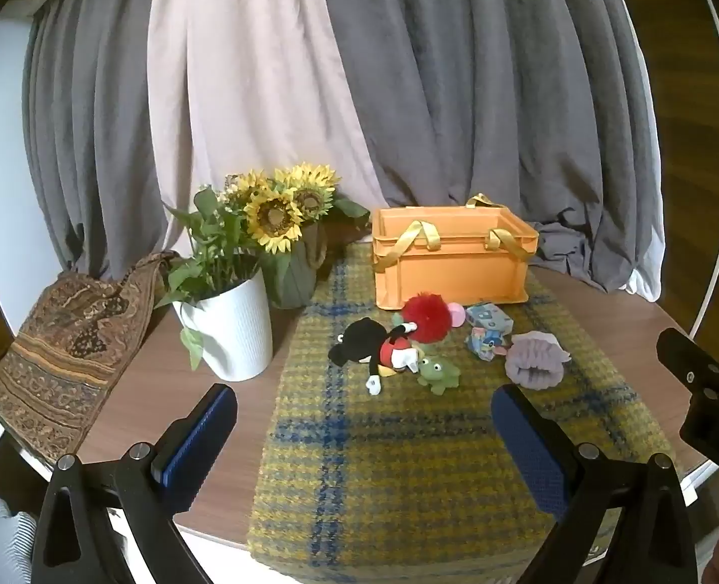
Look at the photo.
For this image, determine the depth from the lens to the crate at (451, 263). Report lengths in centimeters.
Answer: 49.8
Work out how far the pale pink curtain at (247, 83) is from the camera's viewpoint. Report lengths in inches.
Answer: 19.4
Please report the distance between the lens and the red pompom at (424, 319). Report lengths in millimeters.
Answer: 431
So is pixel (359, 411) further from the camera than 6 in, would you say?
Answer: Yes.
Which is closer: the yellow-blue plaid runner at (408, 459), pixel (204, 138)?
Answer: yellow-blue plaid runner at (408, 459)
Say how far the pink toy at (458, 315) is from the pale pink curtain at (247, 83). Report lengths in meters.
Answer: 0.599
